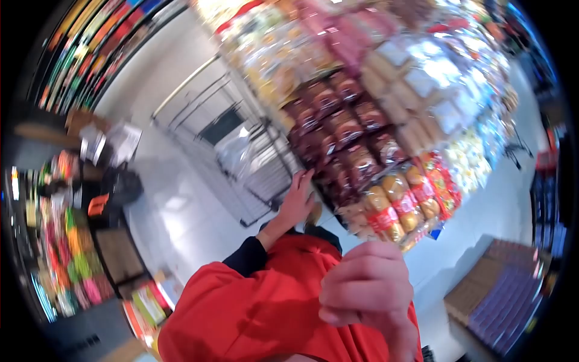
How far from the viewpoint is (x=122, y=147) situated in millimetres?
1808

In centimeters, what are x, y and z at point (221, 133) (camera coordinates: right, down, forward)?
(-41.8, -29.6, 108.4)

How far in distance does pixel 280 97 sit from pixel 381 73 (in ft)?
1.02

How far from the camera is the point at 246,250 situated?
1.563ft

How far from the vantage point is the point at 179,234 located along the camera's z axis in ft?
6.05

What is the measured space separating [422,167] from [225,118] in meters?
1.01

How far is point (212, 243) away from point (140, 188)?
127.4cm

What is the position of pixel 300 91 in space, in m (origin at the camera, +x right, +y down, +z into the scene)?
(0.034, -0.253, 0.486)

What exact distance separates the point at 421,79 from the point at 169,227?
244.6cm

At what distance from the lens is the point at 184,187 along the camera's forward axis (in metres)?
1.81

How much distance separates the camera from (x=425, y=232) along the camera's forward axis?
44.7 cm

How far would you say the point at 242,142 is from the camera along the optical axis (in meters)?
1.12

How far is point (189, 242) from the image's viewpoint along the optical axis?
1839mm

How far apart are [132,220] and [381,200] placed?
110.14 inches

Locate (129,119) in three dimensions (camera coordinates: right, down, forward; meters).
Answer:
(-2.220, -0.850, 1.762)

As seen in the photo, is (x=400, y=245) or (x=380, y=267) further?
(x=400, y=245)

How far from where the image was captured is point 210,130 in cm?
101.3

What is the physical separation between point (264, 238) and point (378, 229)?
32.2 cm

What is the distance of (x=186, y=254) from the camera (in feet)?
6.02
